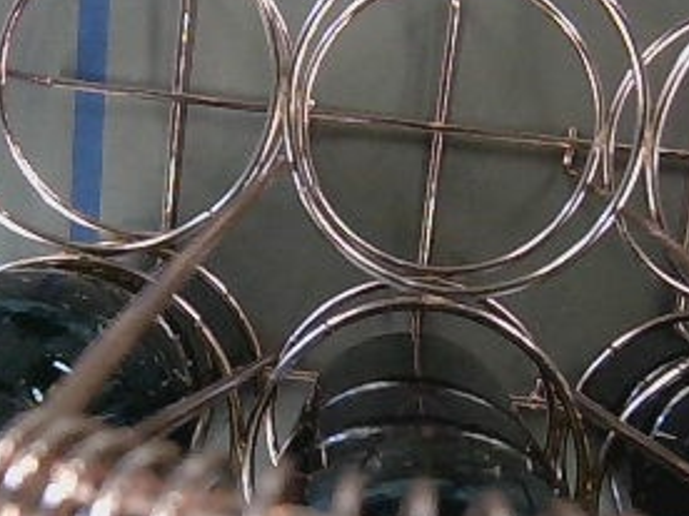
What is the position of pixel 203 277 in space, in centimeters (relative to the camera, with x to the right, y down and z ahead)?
(-4.8, 0.7, 39.3)

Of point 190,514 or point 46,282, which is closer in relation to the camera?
point 190,514

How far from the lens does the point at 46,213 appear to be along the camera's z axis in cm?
39.7

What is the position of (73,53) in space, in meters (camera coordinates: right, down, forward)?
(-0.090, -0.068, 0.392)

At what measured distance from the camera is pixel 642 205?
38.5cm

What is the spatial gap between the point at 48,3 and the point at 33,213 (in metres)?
0.069

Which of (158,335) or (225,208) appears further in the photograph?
(225,208)

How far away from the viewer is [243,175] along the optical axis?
0.389 m

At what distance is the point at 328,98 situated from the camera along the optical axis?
1.275 feet

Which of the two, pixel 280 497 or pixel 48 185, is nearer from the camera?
pixel 280 497

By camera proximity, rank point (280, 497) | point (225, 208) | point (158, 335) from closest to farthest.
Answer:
1. point (280, 497)
2. point (158, 335)
3. point (225, 208)

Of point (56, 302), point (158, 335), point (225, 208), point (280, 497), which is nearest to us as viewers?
point (280, 497)

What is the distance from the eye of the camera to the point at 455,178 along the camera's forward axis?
388 mm

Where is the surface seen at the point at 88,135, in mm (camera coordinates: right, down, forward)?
(-86, -41, 394)

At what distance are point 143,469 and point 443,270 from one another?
291mm

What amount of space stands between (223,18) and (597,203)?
13.8 cm

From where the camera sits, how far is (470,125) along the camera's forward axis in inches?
15.21

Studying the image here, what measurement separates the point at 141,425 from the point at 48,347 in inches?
1.17

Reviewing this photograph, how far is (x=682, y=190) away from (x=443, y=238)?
8.1 centimetres

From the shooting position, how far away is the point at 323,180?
0.391 meters

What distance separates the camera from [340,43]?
387mm

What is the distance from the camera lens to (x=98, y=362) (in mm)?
219

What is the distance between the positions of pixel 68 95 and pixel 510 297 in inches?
6.41
